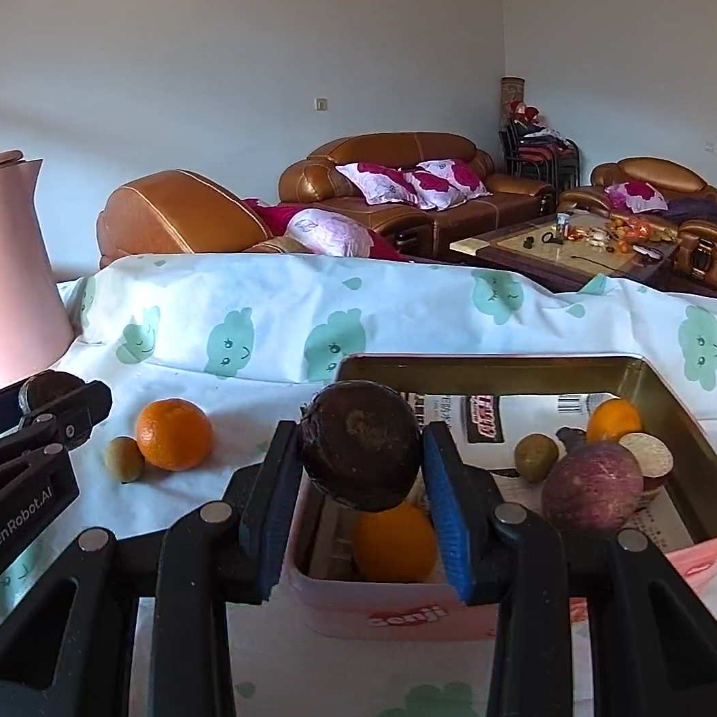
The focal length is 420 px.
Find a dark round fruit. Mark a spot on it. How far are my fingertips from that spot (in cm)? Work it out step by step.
Where the fingertips would meet: pixel (362, 440), depth ≈ 12.9 cm
Dark round fruit: pixel (361, 445), depth ≈ 11.0 cm
Ahead = object depth - fingertip depth = 11.0 - 12.9 = -1.9 cm
Right of the fingertips ≈ 0.0 cm
Down from the fingertips ≈ -0.4 cm
Distance = √(ahead² + right² + down²) = √((-1.9)² + 0.0² + (-0.4)²) = 1.9 cm
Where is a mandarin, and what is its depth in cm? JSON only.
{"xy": [173, 434], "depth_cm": 21.0}
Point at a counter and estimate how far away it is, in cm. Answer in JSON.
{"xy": [253, 441], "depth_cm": 24.6}
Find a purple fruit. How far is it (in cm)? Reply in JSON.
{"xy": [591, 489], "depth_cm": 14.3}
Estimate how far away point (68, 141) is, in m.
1.669
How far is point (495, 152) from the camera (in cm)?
397.8
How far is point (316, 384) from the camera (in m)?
0.283
